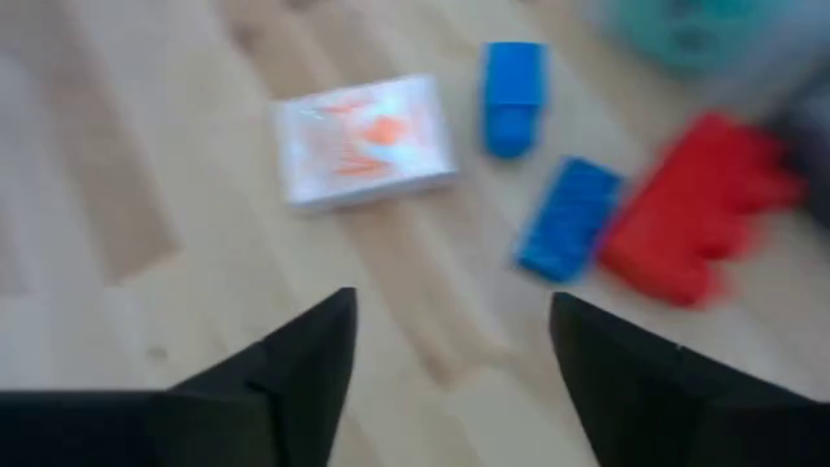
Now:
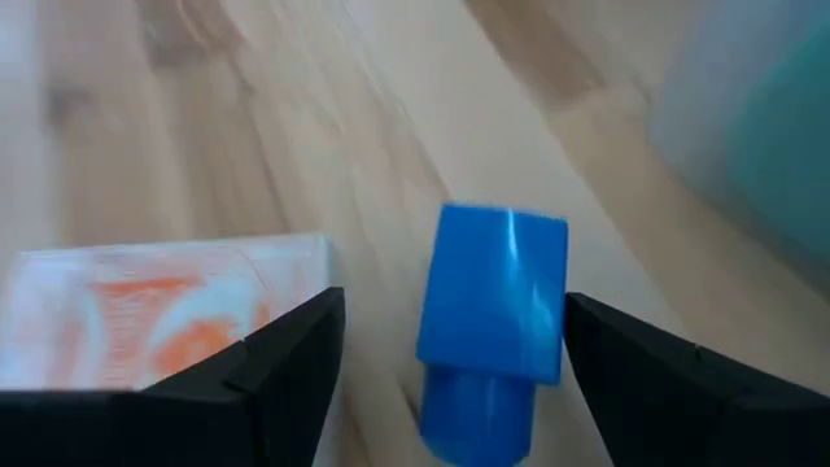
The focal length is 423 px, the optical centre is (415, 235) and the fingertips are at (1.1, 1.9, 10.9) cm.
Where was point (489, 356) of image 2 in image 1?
[517, 98]
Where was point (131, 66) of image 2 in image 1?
[275, 11]
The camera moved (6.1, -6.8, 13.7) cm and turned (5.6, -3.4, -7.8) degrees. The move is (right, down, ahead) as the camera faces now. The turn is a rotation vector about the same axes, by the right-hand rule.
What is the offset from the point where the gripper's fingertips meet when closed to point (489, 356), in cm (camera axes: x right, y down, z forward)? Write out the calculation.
In image 1: (517, 98)
Lens distortion: small
Without the rotation = (517, 98) rotated by (-5.6, 3.4, 7.8) degrees = (556, 157)
Disparity in y = 157 − 356 = -199 px
Pixels from centre = 157 − 235 = -78 px
Depth = (focal length × move down − pixels from centre × move ahead) / disparity = (423 × (-6.8) − (-78) × 13.7) / (-199) = (-2876.4 − (-1068.6)) / (-199) = -1807.8 / (-199) = 9.1 cm
Right of the camera = (x − centre x) × depth / focal length = (489 − 415) × 9.1 / 423 = 1.6 cm
Down from the camera = (y − centre y) × depth / focal length = (356 − 235) × 9.1 / 423 = 2.6 cm
Offset = (right, down, depth) − fingertips = (1.6, 2.6, 9.1) − (1.1, 1.9, 10.9) = (0.5, 0.7, -1.8) cm
Would closing now pinch that exact spot? yes
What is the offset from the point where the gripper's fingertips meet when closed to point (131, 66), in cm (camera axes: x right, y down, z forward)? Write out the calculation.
In image 1: (275, 11)
Lens distortion: small
Without the rotation = (275, 11) rotated by (-5.6, 3.4, 7.8) degrees = (335, 50)
Disparity in x = 335 − 131 = 204 px
Pixels from centre = 335 − 415 = -80 px
Depth = (focal length × move right − pixels from centre × move ahead) / disparity = (423 × 6.1 − (-80) × 13.7) / 204 = (2580.3 − (-1096)) / 204 = 3676.3 / 204 = 18.0 cm
Right of the camera ≈ -12.2 cm
Down from the camera ≈ -7.3 cm
Offset = (right, down, depth) − fingertips = (-12.2, -7.3, 18.0) − (1.1, 1.9, 10.9) = (-13.3, -9.2, 7.1) cm
Would closing now pinch that exact spot? no
